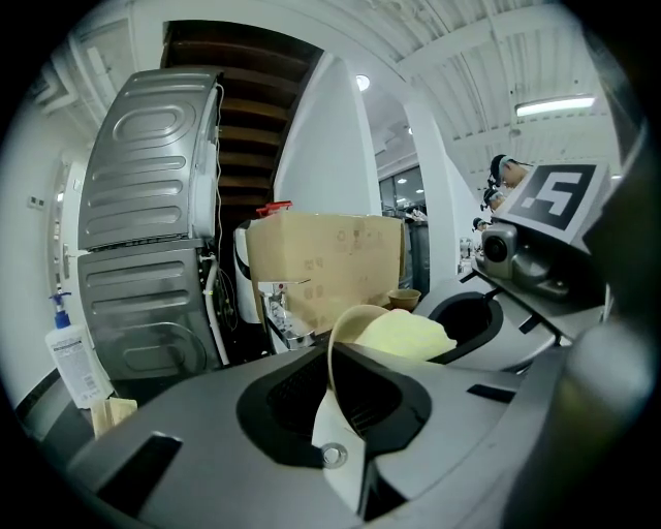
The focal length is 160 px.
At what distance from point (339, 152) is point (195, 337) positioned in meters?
1.238

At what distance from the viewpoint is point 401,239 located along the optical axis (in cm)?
63.5

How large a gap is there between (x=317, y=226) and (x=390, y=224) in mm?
331

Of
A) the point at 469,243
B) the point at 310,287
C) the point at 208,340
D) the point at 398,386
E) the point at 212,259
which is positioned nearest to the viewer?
the point at 398,386

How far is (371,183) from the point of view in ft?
2.600

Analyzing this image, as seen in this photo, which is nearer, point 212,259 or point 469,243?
point 212,259

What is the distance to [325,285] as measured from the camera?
41.5 centimetres

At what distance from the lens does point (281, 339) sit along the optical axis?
198mm

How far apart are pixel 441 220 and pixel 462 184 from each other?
3107 millimetres

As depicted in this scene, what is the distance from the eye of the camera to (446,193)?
108.5 cm

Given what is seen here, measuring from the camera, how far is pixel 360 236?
0.474 meters

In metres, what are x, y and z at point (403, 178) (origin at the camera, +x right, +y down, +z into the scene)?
(2.447, -2.878, 4.531)

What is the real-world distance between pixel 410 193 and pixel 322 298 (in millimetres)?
5360

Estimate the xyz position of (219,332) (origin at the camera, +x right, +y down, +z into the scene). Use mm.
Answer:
(-391, 241, 460)

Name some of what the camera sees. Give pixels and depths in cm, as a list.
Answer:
- bowl (345,337): 13.4 cm
- cloth (408,337): 8.2 cm

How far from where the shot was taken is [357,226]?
0.462 m

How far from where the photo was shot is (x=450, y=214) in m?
1.089

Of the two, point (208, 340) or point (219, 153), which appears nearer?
point (208, 340)
